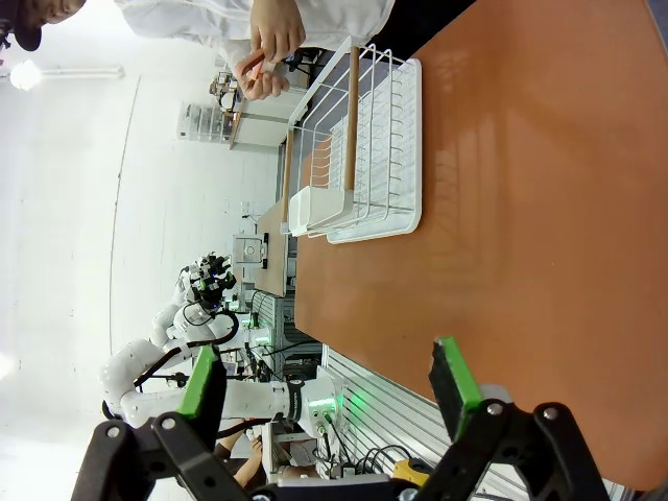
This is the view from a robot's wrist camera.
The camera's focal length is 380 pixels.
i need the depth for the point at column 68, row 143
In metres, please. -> 4.477 m
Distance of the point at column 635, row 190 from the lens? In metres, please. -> 0.262 m
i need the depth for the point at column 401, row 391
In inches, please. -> 30.5 in
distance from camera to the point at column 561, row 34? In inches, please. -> 12.8 in
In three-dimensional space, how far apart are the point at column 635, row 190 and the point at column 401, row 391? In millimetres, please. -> 635 mm
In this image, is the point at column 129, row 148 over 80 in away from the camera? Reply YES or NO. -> YES
